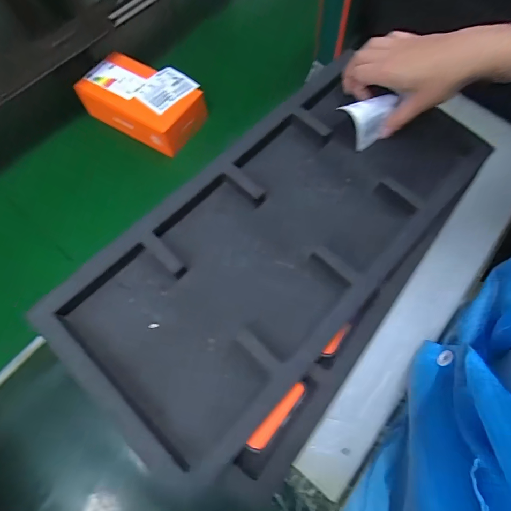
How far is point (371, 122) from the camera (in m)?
0.378
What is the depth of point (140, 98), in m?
0.520
